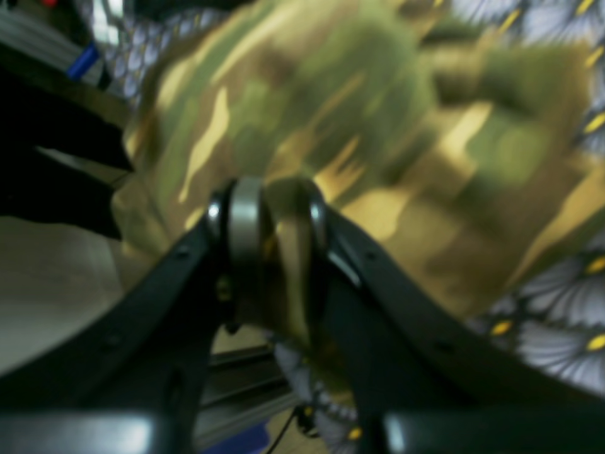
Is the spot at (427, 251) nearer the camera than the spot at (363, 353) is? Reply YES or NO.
NO

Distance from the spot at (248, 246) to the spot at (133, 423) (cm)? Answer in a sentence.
The spot at (248, 246) lies at a distance from the spot at (133, 423) of about 5.4 cm.

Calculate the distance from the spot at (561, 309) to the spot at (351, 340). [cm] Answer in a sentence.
The Euclidean distance from the spot at (561, 309) to the spot at (351, 340) measures 9.3 cm.

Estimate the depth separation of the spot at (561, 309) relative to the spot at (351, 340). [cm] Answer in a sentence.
Behind the spot at (351, 340), at a greater camera distance, sits the spot at (561, 309), by 4.5 cm.

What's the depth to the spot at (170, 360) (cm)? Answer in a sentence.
The camera sees the spot at (170, 360) at a depth of 6.6 cm.

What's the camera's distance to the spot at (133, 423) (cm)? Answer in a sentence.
The camera is separated from the spot at (133, 423) by 3.7 cm.

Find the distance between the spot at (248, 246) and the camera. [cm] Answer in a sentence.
The spot at (248, 246) sits 8.8 cm from the camera.

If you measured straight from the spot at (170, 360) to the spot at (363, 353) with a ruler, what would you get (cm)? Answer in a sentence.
The spot at (363, 353) lies at a distance from the spot at (170, 360) of about 4.2 cm.

